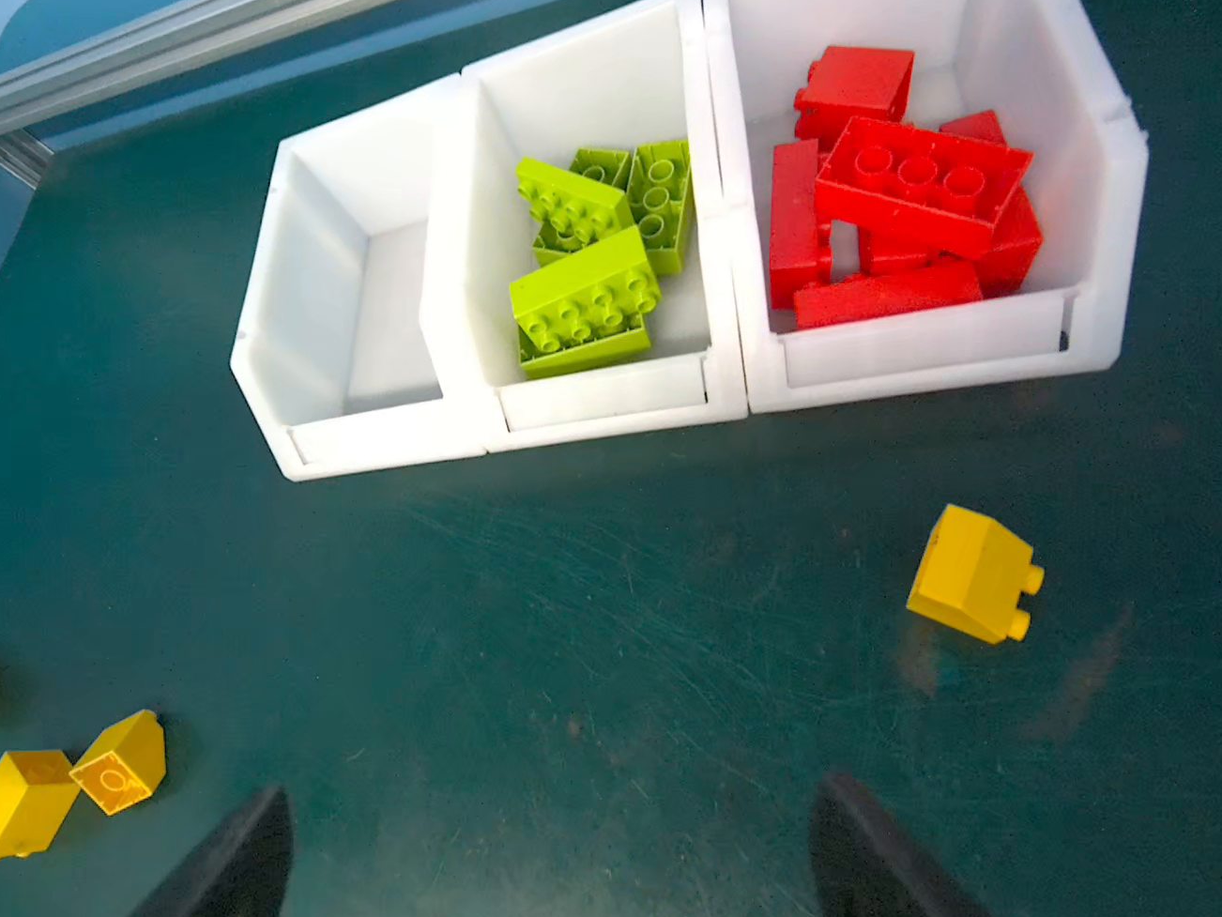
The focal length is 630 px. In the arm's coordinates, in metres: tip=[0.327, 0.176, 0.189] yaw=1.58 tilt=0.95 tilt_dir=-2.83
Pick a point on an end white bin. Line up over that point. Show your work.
End white bin: pixel (975, 1)
Where the gripper would land: (708, 812)
Gap right in the picture ≈ 0.151 m
Gap up in the picture ≈ 0.293 m
Picture right, in the arm's axes = (cos(yaw), sin(yaw)) = (cos(1.58), sin(1.58)) = (-0.009, 1.000)
Picture up, in the arm's axes = (-sin(yaw), cos(yaw)) = (-1.000, -0.009)
Move = gap right * picture right + gap up * picture up = 0.151 * (-0.009, 1.000) + 0.293 * (-1.000, -0.009) = (-0.294, 0.148) m
Target = tip + move = (0.327, 0.176) + (-0.294, 0.148) = (0.033, 0.324) m
Distance to move = sqrt((-0.294)^2 + 0.148^2) = 0.329 m
Already lined up (within 0.02 m)? 0.329 >= 0.02, so no
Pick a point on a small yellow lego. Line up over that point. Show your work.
Small yellow lego: pixel (24, 802)
Where the gripper would land: (708, 812)
Gap right in the picture ≈ -0.358 m
Gap up in the picture ≈ -0.003 m
Picture right, in the arm's axes = (cos(yaw), sin(yaw)) = (cos(1.58), sin(1.58)) = (-0.009, 1.000)
Picture up, in the arm's axes = (-sin(yaw), cos(yaw)) = (-1.000, -0.009)
Move = gap right * picture right + gap up * picture up = -0.358 * (-0.009, 1.000) + (-0.003) * (-1.000, -0.009) = (0.006, -0.358) m
Target = tip + move = (0.327, 0.176) + (0.006, -0.358) = (0.333, -0.182) m
Distance to move = sqrt(0.006^2 + (-0.358)^2) = 0.358 m
Already lined up (within 0.02 m)? 0.358 >= 0.02, so no
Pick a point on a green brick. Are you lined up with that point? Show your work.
Green brick: pixel (663, 161)
Where the gripper would land: (708, 812)
Gap right in the picture ≈ 0.014 m (as if seen from straight overhead; perspective puts the point's pixel left of the landing spot)
Gap up in the picture ≈ 0.280 m
Picture right, in the arm's axes = (cos(yaw), sin(yaw)) = (cos(1.58), sin(1.58)) = (-0.009, 1.000)
Picture up, in the arm's axes = (-sin(yaw), cos(yaw)) = (-1.000, -0.009)
Move = gap right * picture right + gap up * picture up = 0.014 * (-0.009, 1.000) + 0.280 * (-1.000, -0.009) = (-0.280, 0.011) m
Target = tip + move = (0.327, 0.176) + (-0.280, 0.011) = (0.047, 0.187) m
Distance to move = sqrt((-0.280)^2 + 0.011^2) = 0.280 m
Lined up (within 0.02 m)? 0.280 >= 0.02, so no
